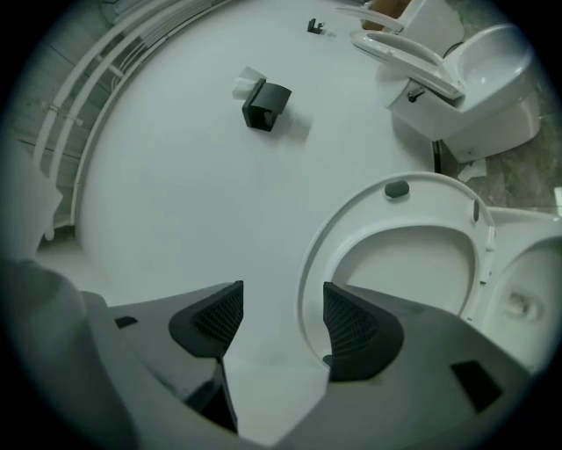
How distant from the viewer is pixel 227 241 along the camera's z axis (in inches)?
18.43

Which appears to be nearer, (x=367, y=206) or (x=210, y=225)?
(x=367, y=206)

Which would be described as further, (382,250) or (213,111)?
(213,111)

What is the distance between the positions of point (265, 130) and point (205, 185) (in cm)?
32.0

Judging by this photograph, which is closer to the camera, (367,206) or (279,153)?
(367,206)

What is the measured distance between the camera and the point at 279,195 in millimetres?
476

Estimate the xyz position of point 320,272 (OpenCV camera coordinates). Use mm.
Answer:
(51, 73, 176)

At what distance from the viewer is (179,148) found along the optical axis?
44.3cm

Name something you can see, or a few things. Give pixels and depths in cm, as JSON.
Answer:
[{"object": "black fixture", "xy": [266, 105], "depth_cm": 36.5}]

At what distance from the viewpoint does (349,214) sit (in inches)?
6.93

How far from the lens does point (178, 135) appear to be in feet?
1.44

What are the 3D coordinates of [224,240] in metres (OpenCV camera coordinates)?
(-0.228, 0.070, 0.467)

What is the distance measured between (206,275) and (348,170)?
2.346ft

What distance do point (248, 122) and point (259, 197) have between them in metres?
0.30

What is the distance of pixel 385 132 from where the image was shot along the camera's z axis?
0.48 metres

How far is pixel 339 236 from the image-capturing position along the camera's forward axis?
177 millimetres

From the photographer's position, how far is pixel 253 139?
46.2 cm

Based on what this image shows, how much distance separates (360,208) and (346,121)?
555 millimetres
